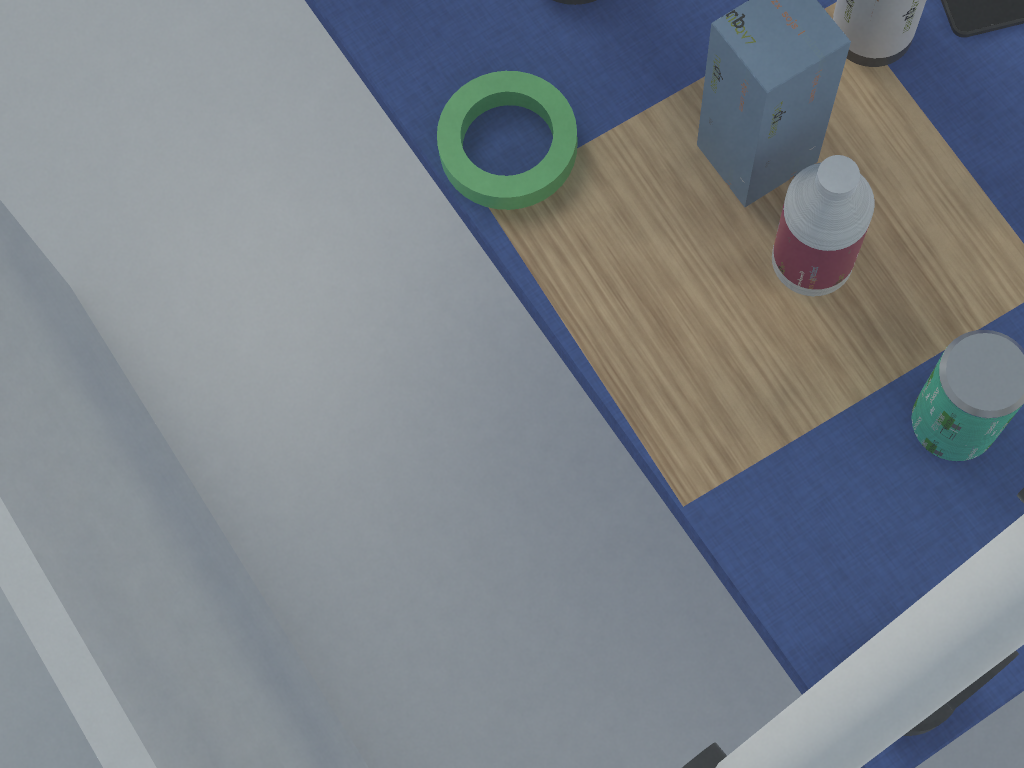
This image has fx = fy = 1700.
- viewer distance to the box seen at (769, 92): 1.20 metres
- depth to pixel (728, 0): 1.44 metres
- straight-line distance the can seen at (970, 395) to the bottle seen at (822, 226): 0.16 metres
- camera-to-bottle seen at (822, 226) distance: 1.24 metres
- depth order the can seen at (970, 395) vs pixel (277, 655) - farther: Pixel (277, 655)
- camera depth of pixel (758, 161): 1.31 metres
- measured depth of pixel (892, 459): 1.31 metres
